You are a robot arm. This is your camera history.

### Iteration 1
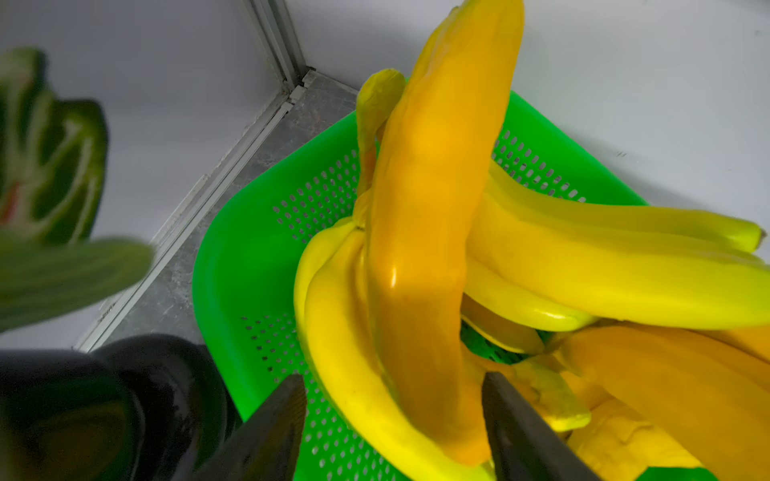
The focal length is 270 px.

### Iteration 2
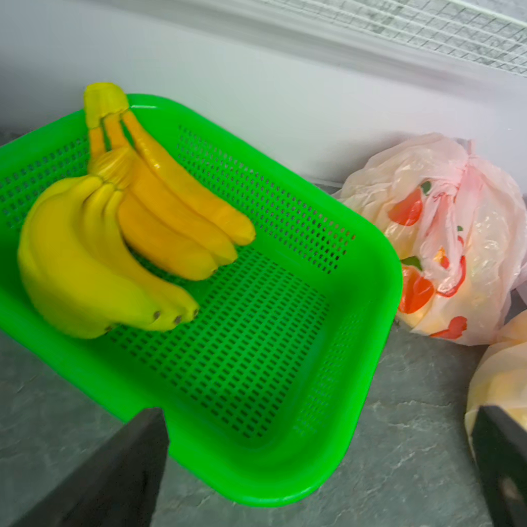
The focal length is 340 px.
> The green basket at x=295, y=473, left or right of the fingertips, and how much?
left 0.4 inches
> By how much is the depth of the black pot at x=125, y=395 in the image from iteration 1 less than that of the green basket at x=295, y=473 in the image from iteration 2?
4.3 inches
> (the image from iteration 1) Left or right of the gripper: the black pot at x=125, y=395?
left
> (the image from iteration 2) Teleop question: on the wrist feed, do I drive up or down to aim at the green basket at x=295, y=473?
down
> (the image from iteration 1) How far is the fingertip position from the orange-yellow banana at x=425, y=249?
1.9 inches
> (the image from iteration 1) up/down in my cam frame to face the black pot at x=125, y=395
down
